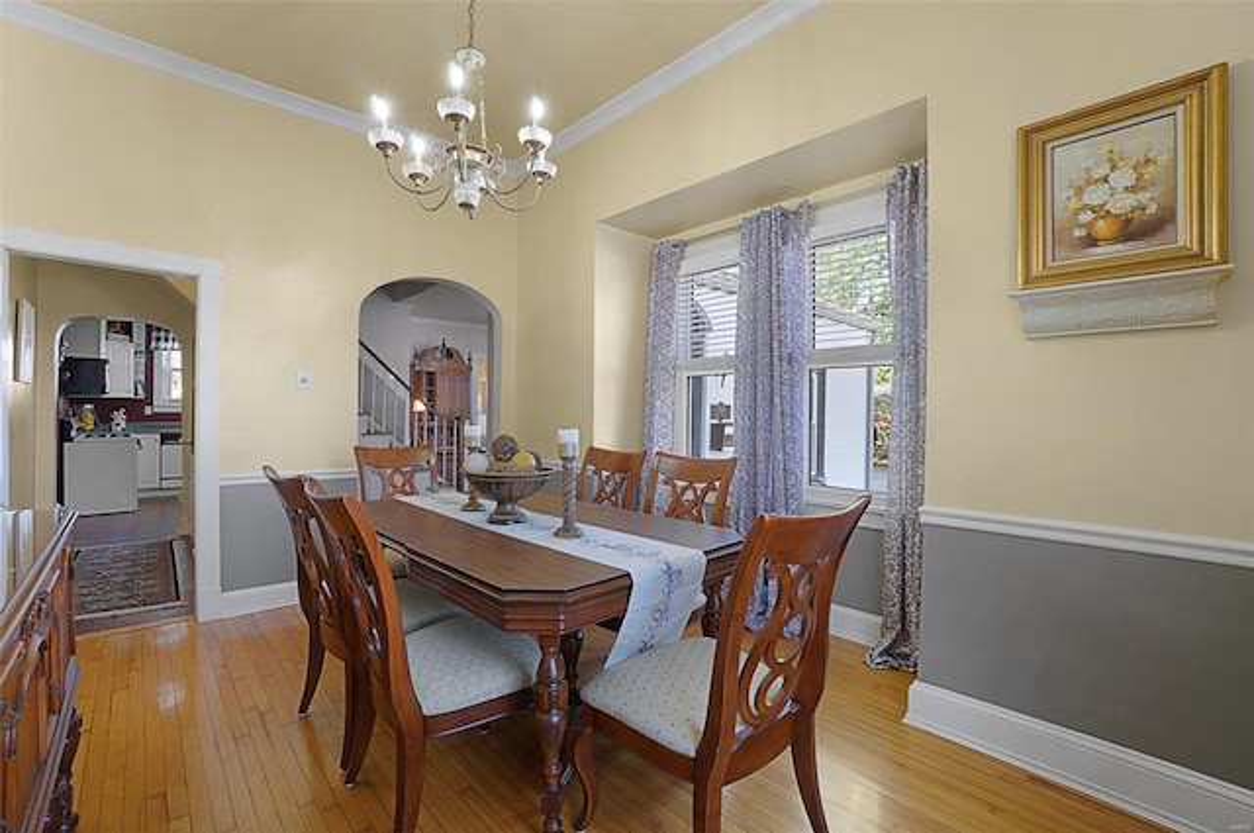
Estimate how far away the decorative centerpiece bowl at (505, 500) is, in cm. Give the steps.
Edge pixels: (465, 475), (555, 473)
Actual size: about 34.4 cm
Apparent size = sqrt((555 - 465)^2 + (475 - 473)^2) = 90 px
Focal length: about 580 px
Distance = focal length * actual size / apparent size = 580 * 34.4 / 90 = 221.7 cm
